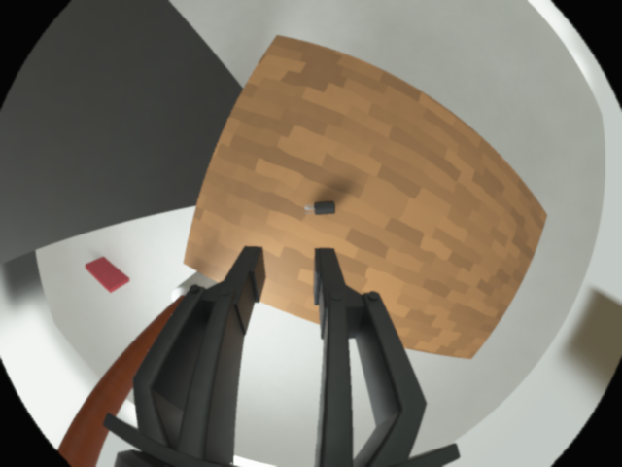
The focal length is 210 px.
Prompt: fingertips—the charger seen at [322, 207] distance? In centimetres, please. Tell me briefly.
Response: roughly 24 centimetres

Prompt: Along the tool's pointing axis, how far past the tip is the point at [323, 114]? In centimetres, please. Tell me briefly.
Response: 31 centimetres from the fingertips.

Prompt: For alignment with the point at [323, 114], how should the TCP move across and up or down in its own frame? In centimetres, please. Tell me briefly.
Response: Approximately 4 centimetres to the right and 11 centimetres up.

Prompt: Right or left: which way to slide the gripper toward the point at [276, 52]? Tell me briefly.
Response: Confirmed: left.

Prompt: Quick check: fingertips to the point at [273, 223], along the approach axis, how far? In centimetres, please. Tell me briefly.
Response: Roughly 26 centimetres.

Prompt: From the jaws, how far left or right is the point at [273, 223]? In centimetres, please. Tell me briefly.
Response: Probably 6 centimetres to the left.

